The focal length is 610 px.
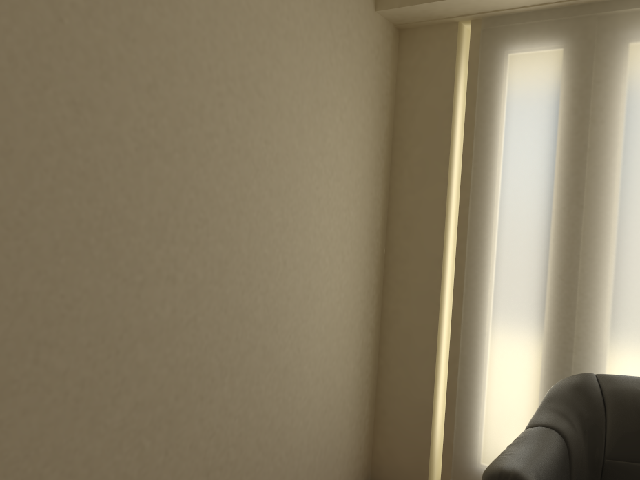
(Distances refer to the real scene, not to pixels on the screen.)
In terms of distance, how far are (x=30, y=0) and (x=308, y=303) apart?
1.72m

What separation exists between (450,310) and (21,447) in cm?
239

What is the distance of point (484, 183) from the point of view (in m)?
3.20

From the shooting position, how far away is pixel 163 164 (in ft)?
6.75

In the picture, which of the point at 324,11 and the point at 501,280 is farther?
the point at 501,280

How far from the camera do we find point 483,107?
10.5ft

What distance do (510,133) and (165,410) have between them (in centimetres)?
214

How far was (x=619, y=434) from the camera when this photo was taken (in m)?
2.48

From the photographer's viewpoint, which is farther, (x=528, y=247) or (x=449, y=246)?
(x=449, y=246)

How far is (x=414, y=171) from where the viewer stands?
3428 millimetres

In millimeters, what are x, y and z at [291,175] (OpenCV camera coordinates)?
(-125, -286, 2691)

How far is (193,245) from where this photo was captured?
86.7 inches

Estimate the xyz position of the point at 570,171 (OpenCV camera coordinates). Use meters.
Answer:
(1.21, -0.33, 2.98)

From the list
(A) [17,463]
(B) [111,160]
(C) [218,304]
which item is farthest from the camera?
(C) [218,304]

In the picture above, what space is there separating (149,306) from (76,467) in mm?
533

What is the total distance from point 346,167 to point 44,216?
1.68 m

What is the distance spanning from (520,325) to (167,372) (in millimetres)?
1813

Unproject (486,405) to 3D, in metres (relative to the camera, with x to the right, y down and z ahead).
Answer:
(0.86, 0.86, 3.17)

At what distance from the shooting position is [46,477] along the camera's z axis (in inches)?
69.2

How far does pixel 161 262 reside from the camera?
208 cm

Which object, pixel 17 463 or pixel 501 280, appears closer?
pixel 17 463

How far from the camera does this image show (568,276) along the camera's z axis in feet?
9.75

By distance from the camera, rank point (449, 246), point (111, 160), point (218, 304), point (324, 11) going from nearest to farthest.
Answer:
point (111, 160) < point (218, 304) < point (324, 11) < point (449, 246)
